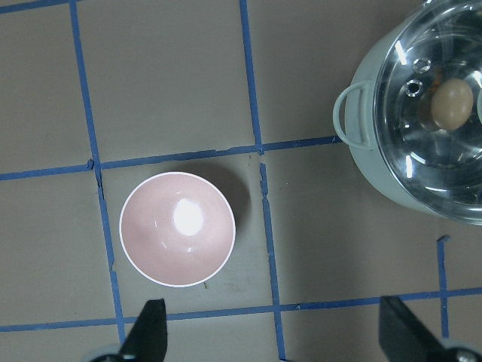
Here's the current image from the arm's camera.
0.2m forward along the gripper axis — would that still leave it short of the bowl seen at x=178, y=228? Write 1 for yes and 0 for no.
1

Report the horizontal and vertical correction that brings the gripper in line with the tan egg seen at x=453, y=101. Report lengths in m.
Right 0.226m and up 0.124m.

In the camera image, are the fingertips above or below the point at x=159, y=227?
Below.

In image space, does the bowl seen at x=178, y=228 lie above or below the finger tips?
Above.

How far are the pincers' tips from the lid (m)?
0.379m.

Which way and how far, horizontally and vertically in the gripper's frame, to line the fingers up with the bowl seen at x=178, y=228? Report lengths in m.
Left 0.107m and down 0.046m.

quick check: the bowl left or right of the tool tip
Left.

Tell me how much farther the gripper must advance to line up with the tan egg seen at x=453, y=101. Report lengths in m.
0.248m.

